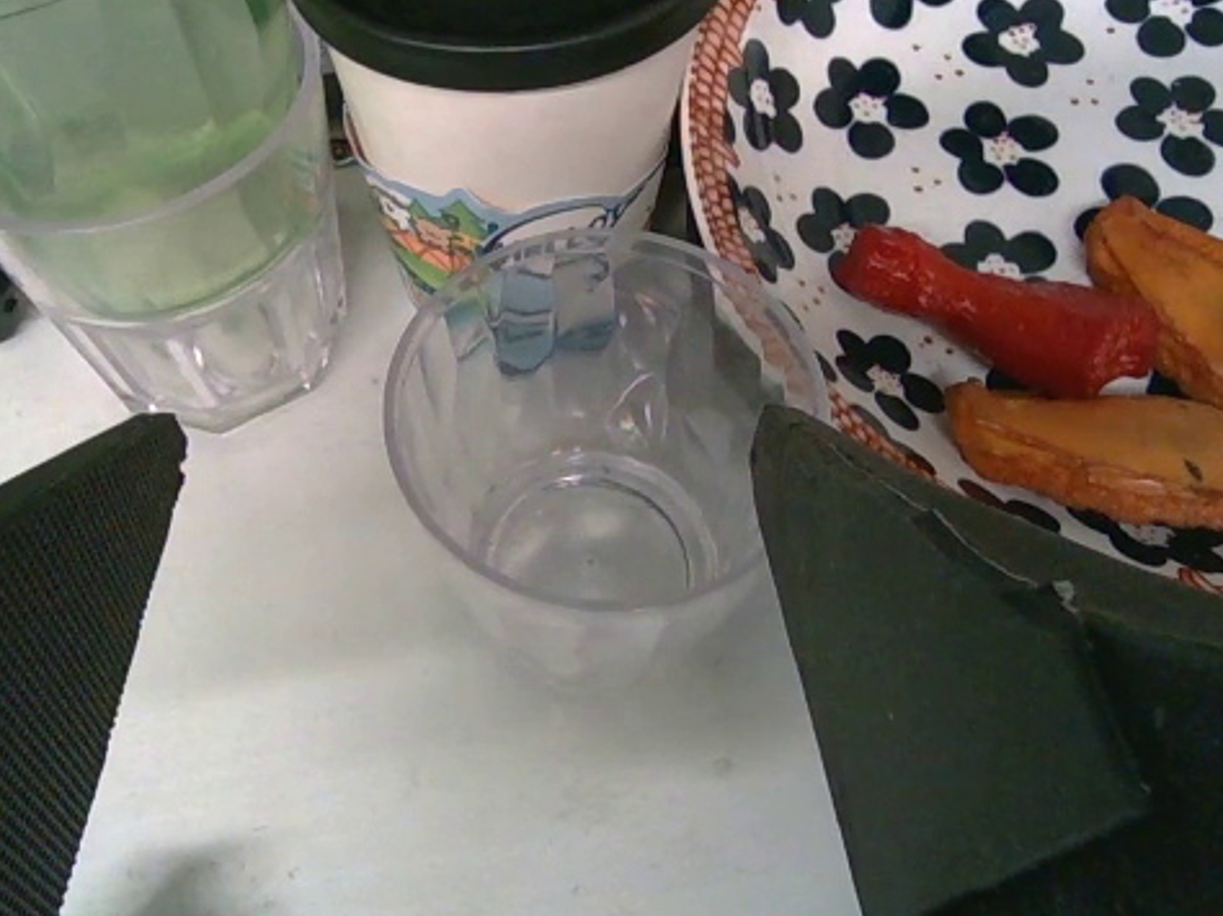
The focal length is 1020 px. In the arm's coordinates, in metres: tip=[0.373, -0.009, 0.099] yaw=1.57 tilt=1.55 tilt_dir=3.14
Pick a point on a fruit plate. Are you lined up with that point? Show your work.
Fruit plate: at (994, 21)
Where the gripper would land if it went straight down: (477, 660)
Gap right in the picture ≈ 0.138 m
Gap up in the picture ≈ 0.138 m
Picture right, in the arm's axes = (cos(yaw), sin(yaw)) = (cos(1.57), sin(1.57)) = (0.001, 1.000)
Picture up, in the arm's axes = (-sin(yaw), cos(yaw)) = (-1.000, 0.001)
Move = gap right × picture right + gap up × picture up = 0.138 × (0.001, 1.000) + 0.138 × (-1.000, 0.001) = (-0.138, 0.138) m
New position = tip + move = (0.373, -0.009) + (-0.138, 0.138) = (0.235, 0.129) m
Length of the move = √((-0.138)² + 0.138²) = 0.195 m
Lined up (within 0.02 m)? 0.195 ≥ 0.02, so no
